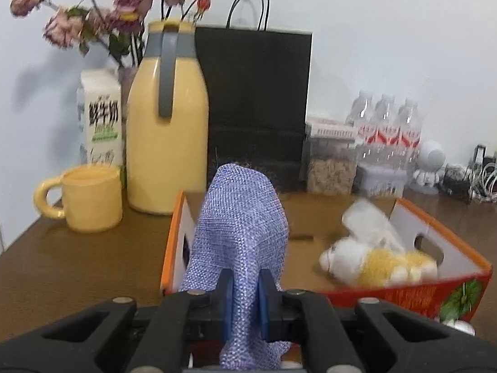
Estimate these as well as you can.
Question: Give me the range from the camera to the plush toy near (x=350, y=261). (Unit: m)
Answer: 0.358 metres

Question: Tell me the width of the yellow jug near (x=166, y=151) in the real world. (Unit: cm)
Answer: 13.1 centimetres

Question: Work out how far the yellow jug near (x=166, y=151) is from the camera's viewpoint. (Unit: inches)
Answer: 20.4 inches

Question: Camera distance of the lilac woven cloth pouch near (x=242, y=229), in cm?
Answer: 14.0 centimetres

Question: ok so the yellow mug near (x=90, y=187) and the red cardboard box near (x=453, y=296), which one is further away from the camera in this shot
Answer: the yellow mug

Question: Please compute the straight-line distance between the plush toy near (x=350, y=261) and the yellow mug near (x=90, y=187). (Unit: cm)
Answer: 36.0 centimetres

